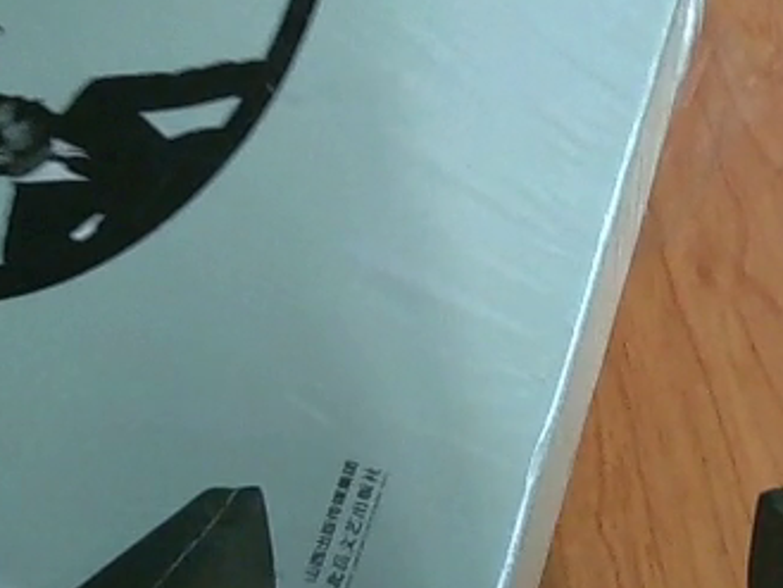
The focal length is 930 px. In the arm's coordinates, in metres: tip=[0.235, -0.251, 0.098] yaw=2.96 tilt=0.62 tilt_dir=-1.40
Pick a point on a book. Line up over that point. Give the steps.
Book: at (208, 115)
Where the gripper would land: (565, 506)
Gap right in the picture ≈ -0.056 m
Gap up in the picture ≈ 0.057 m
Picture right, in the arm's axes = (cos(yaw), sin(yaw)) = (cos(2.96), sin(2.96)) = (-0.984, 0.181)
Picture up, in the arm's axes = (-sin(yaw), cos(yaw)) = (-0.181, -0.984)
Move = gap right × picture right + gap up × picture up = -0.056 × (-0.984, 0.181) + 0.057 × (-0.181, -0.984) = (0.045, -0.066) m
New position = tip + move = (0.235, -0.251) + (0.045, -0.066) = (0.280, -0.317) m
Distance to move = √(0.045² + (-0.066)²) = 0.080 m
Lined up to begin with (within 0.02 m)? 0.080 ≥ 0.02, so no
